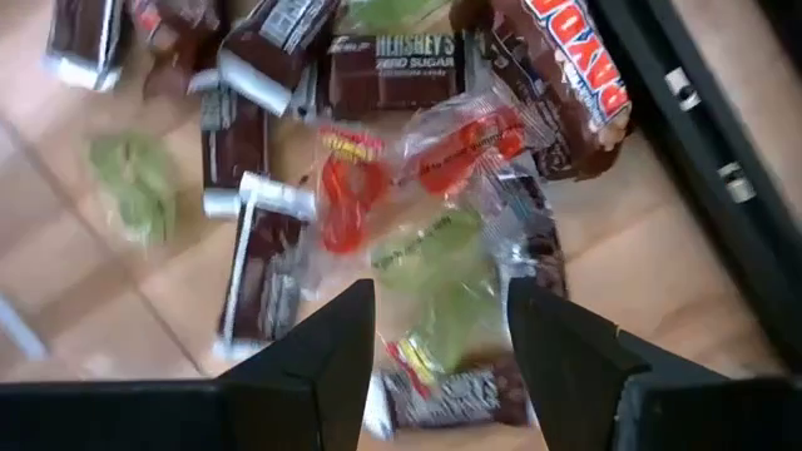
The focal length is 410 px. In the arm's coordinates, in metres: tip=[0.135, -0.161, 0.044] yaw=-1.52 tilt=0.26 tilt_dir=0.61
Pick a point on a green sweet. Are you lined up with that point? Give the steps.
Green sweet: at (432, 252)
Going straight down, the gripper lands at: (454, 252)
Gap right in the image ≈ -0.008 m
Gap up in the image ≈ -0.001 m
Image right, in the arm's axes = (cos(yaw), sin(yaw)) = (cos(-1.52), sin(-1.52)) = (0.051, -0.999)
Image up, in the arm's axes = (-sin(yaw), cos(yaw)) = (0.999, 0.051)
Move = gap right · image right + gap up · image up = -0.008 · (0.051, -0.999) + (-0.001) · (0.999, 0.051) = (-0.001, 0.008) m
Goal = tip + move = (0.135, -0.161) + (-0.001, 0.008) = (0.134, -0.153) m
Length of the move = √((-0.001)² + 0.008²) = 0.008 m
Lined up (within 0.02 m)? 0.008 < 0.02, so yes
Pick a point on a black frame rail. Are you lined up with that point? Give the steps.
Black frame rail: at (702, 139)
Going straight down, the gripper lands at: (454, 252)
Gap right in the image ≈ 0.085 m
Gap up in the image ≈ 0.044 m
Image right, in the arm's axes = (cos(yaw), sin(yaw)) = (cos(-1.52), sin(-1.52)) = (0.051, -0.999)
Image up, in the arm's axes = (-sin(yaw), cos(yaw)) = (0.999, 0.051)
Move = gap right · image right + gap up · image up = 0.085 · (0.051, -0.999) + 0.044 · (0.999, 0.051) = (0.048, -0.083) m
Goal = tip + move = (0.135, -0.161) + (0.048, -0.083) = (0.183, -0.244) m
Length of the move = √(0.048² + (-0.083)²) = 0.096 m
Lined up (within 0.02 m)? 0.096 ≥ 0.02, so no
